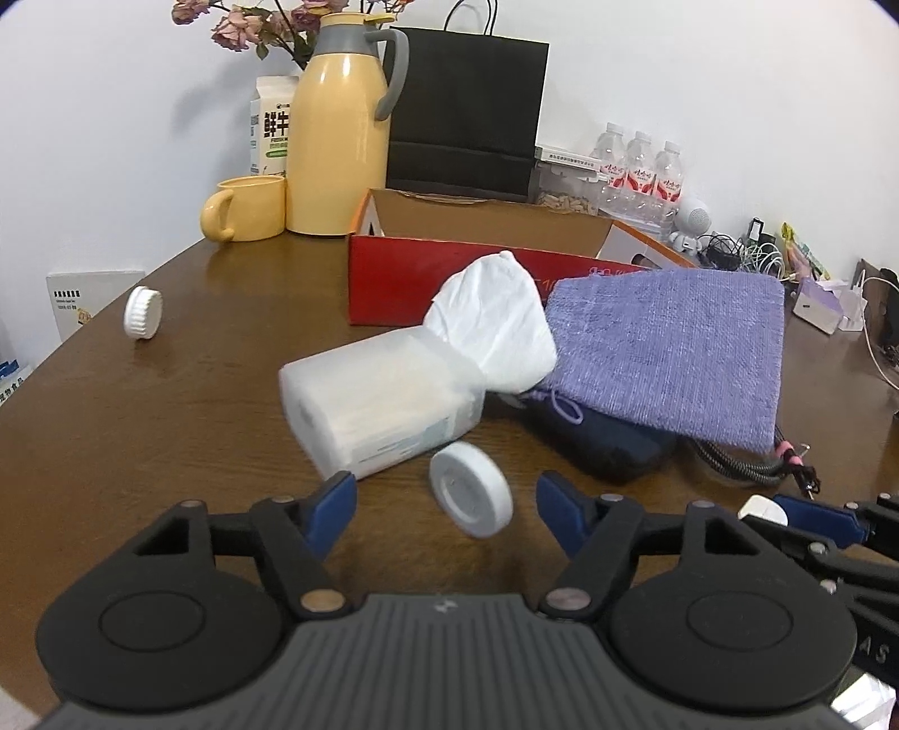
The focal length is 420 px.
The white cap at (x=470, y=485) is approximately 4 centimetres in width.
Looking through the camera, the white cap at (x=470, y=485) is about 16 centimetres away.
The distance between the camera and the red cardboard box comes out to 28 centimetres.
